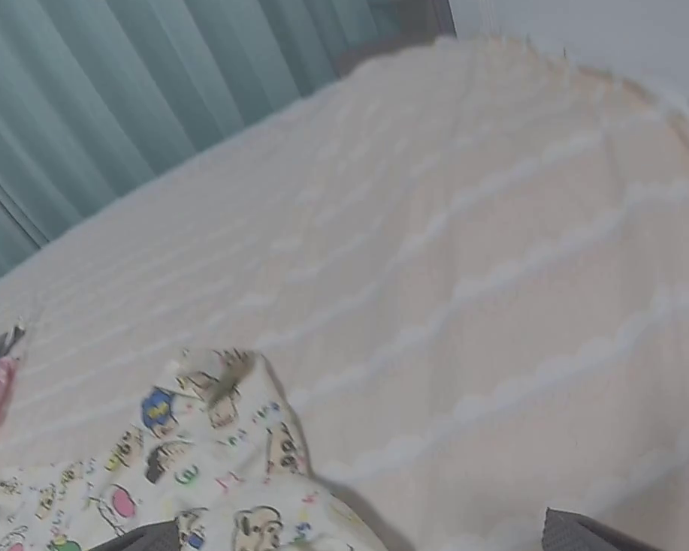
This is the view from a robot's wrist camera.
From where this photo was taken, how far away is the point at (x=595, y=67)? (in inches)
14.4
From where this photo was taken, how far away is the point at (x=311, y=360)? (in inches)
13.5
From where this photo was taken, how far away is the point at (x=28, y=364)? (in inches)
23.7
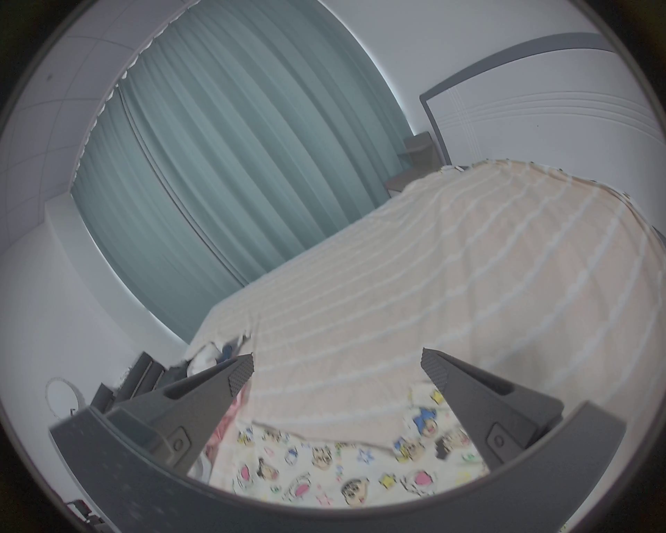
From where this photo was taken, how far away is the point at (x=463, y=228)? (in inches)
14.7
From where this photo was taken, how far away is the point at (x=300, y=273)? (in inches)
34.0
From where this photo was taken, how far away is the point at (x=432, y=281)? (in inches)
14.7
